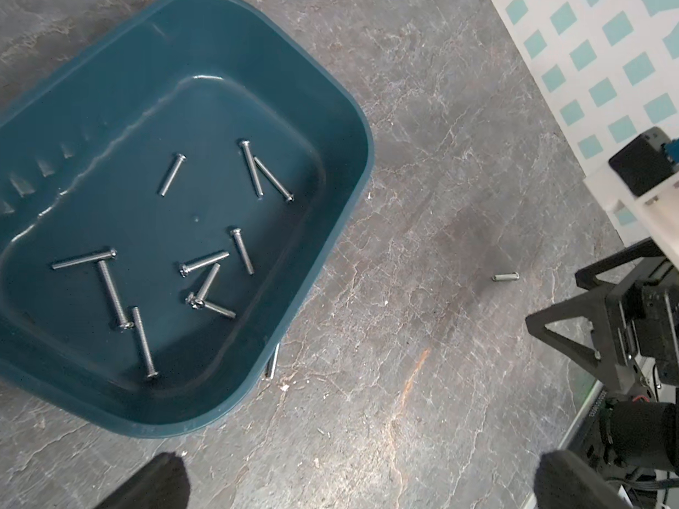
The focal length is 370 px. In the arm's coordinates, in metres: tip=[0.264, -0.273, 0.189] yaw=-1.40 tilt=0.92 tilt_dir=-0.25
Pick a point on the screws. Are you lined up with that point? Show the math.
Screws: at (83, 260)
Spot straight below the gripper: (232, 435)
Offset right in the image ≈ -0.098 m
Offset up in the image ≈ 0.095 m
Image right, in the arm's axes = (cos(yaw), sin(yaw)) = (cos(-1.40), sin(-1.40)) = (0.170, -0.985)
Image up, in the arm's axes = (-sin(yaw), cos(yaw)) = (0.985, 0.170)
Move = offset right × image right + offset up × image up = -0.098 × (0.170, -0.985) + 0.095 × (0.985, 0.170) = (0.077, 0.113) m
Target = tip + move = (0.264, -0.273) + (0.077, 0.113) = (0.341, -0.160) m
Length of the move = √(0.077² + 0.113²) = 0.137 m
Lined up (within 0.02 m)? 0.137 ≥ 0.02, so no
